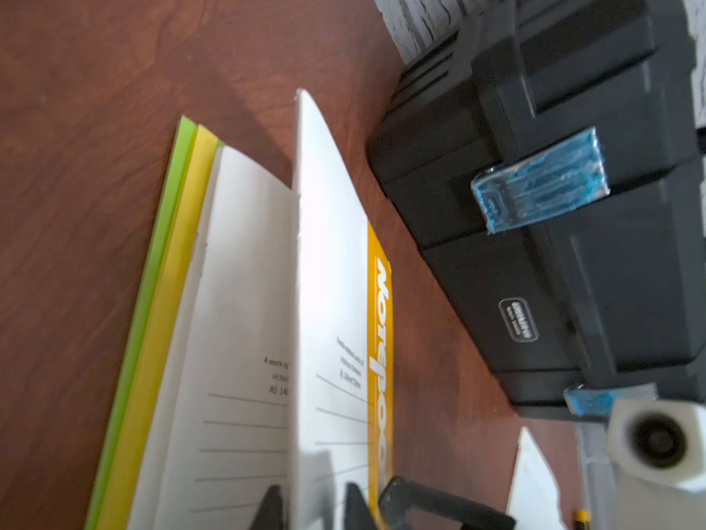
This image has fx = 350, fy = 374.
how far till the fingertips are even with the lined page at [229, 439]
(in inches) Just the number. 1.1
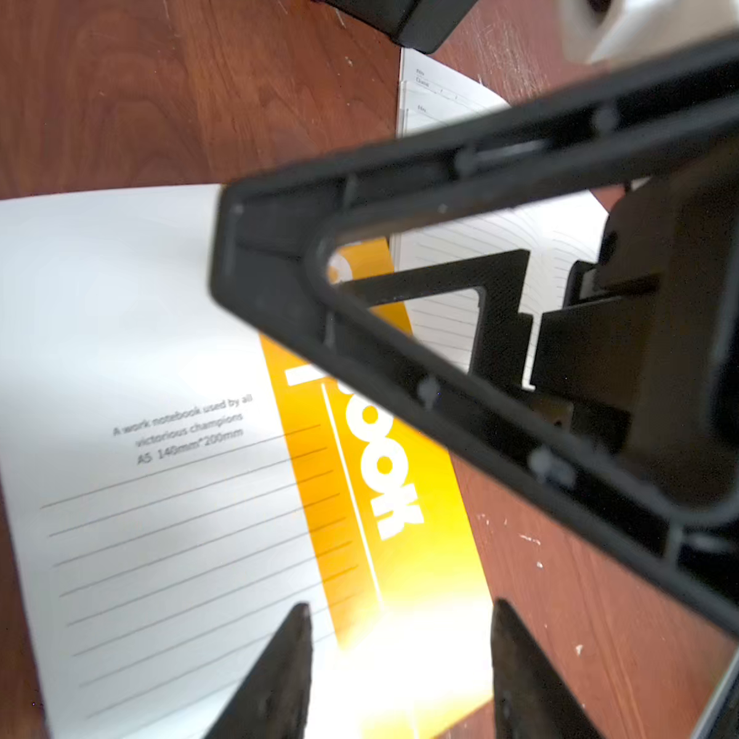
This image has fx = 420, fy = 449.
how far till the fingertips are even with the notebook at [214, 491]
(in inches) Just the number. 2.4
